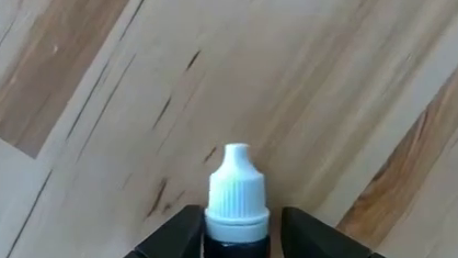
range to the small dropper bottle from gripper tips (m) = 0.020
